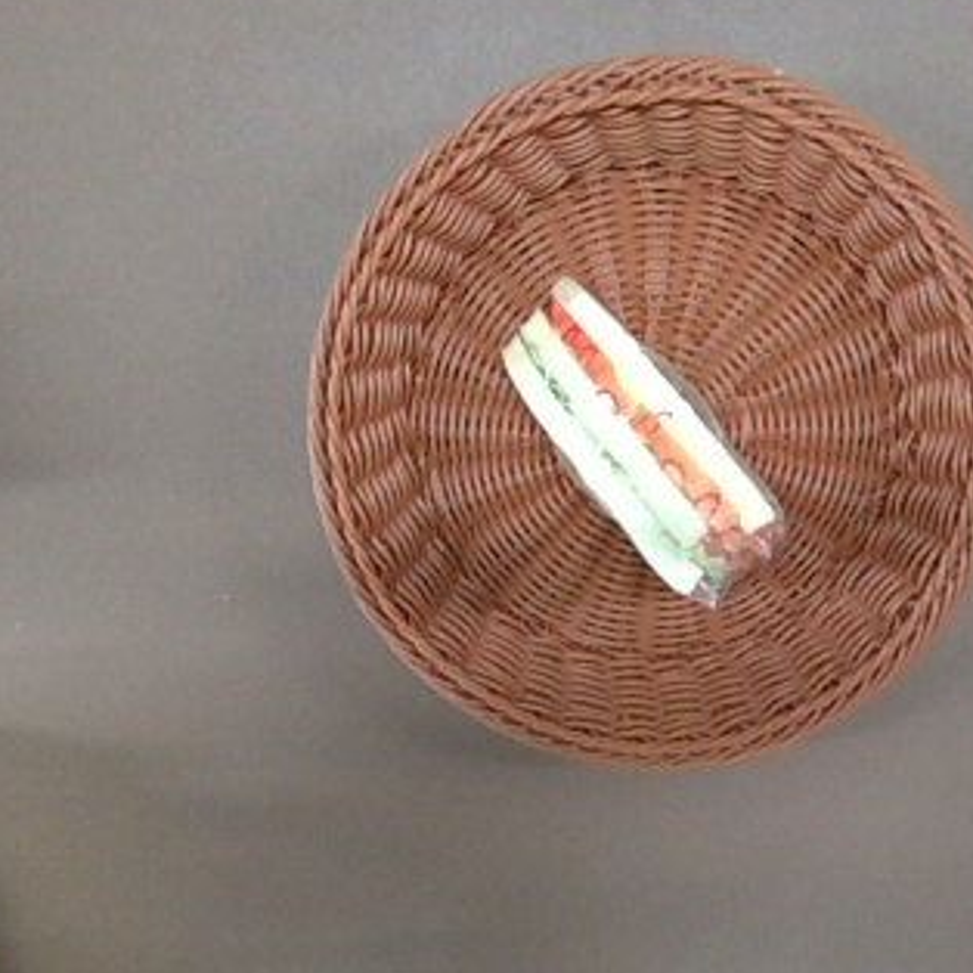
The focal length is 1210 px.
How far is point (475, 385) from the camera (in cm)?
53.6
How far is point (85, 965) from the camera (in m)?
0.639
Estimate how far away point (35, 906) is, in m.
0.628
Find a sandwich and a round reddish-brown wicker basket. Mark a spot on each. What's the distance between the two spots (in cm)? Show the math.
Sandwich: pixel (642, 441), depth ≈ 46.4 cm
Round reddish-brown wicker basket: pixel (426, 528), depth ≈ 55.2 cm
Gap in the image plane ≈ 10.1 cm
Depth gap = 55.2 - 46.4 = 8.8 cm
Total distance = sqrt(gap in the image plane^2 + depth gap^2) = sqrt(10.1^2 + 8.8^2) = 13.4 cm
